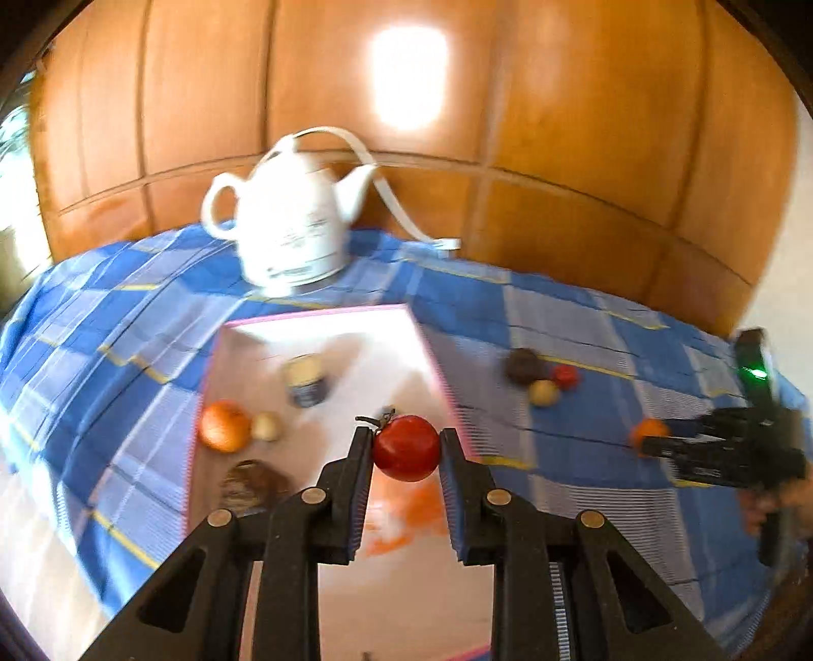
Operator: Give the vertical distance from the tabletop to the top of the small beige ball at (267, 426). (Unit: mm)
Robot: approximately 26 millimetres
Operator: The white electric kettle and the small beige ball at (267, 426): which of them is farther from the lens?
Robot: the white electric kettle
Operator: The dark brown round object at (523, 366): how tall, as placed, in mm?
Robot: approximately 21 millimetres
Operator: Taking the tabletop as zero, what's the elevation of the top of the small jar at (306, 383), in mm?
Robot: approximately 32 millimetres
